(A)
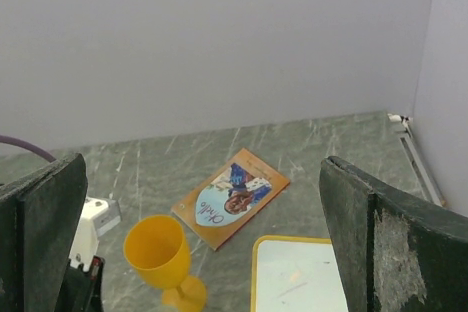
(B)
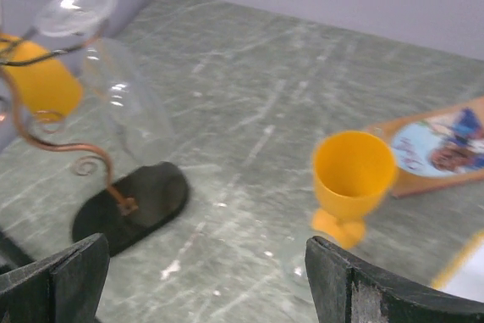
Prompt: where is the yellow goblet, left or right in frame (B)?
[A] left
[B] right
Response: B

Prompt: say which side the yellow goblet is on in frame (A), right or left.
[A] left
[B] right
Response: A

